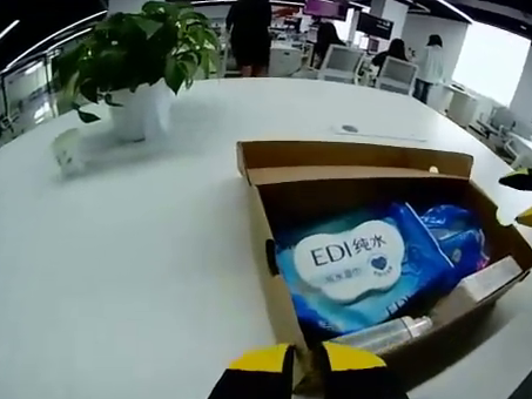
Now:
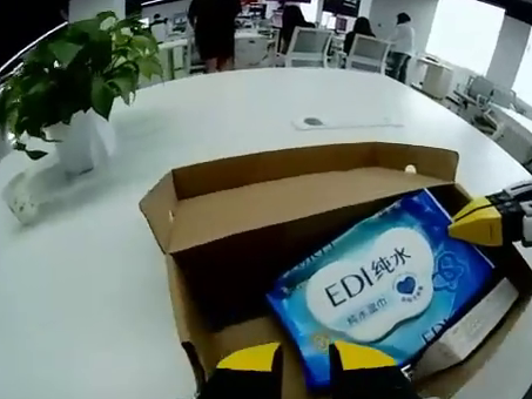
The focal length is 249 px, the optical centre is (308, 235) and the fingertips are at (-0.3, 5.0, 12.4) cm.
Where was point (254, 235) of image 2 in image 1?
[311, 189]
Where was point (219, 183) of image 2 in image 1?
[279, 160]
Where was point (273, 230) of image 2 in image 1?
[326, 187]
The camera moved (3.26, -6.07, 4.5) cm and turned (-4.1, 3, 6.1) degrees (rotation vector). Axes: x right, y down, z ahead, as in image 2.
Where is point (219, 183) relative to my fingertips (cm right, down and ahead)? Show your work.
Same point in image 1: (279, 160)
Lens distortion: small
Without the rotation = (279, 160) rotated by (4.1, -3, -6.1) degrees = (256, 144)
Disparity in y = 144 − 183 = -39 px
Pixels from centre = 144 − 235 = -91 px
Depth = (focal length × move down − pixels from centre × move ahead) / disparity = (249 × (-6.07) − (-91) × 4.5) / (-39) = (-1511.43 − (-409.5)) / (-39) = -1101.93 / (-39) = 28.3 cm
Right of the camera ≈ -10.7 cm
Down from the camera ≈ -6.2 cm
Offset = (right, down, depth) − fingertips = (-10.7, -6.2, 28.3) − (-0.3, 5.0, 12.4) = (-10.4, -11.2, 15.9) cm
Between the fingers? no
